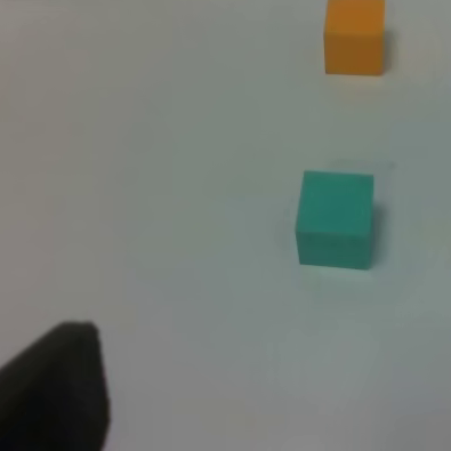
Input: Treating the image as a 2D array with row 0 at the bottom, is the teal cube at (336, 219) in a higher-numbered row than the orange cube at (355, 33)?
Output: no
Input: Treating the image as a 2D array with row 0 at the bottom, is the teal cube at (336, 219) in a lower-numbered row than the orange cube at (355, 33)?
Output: yes
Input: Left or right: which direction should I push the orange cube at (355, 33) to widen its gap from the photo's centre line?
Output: right
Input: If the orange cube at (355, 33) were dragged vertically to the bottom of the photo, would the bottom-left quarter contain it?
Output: no
